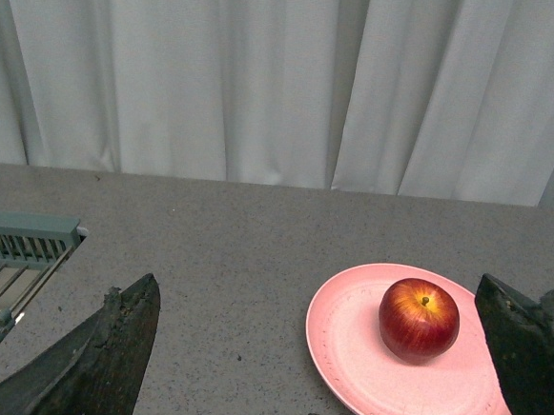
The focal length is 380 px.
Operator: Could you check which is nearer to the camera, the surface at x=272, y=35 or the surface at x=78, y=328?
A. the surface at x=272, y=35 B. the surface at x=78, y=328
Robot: B.
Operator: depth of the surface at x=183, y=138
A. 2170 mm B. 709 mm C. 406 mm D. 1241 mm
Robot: B.
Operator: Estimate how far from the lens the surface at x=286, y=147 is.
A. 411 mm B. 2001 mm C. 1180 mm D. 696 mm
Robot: D.
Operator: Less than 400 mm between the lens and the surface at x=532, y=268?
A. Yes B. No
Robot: B.
